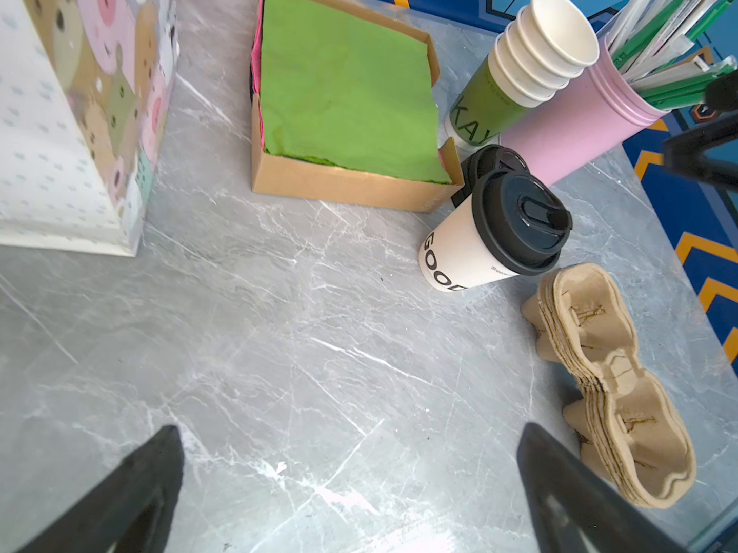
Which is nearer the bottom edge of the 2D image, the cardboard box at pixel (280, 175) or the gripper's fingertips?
the gripper's fingertips

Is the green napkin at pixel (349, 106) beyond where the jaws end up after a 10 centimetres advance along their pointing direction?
yep

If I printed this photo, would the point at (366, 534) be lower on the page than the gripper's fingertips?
yep

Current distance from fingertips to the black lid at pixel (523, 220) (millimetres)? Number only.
230

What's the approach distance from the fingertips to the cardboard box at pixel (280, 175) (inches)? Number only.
9.1

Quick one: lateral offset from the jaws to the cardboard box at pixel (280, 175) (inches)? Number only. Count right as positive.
-2.5

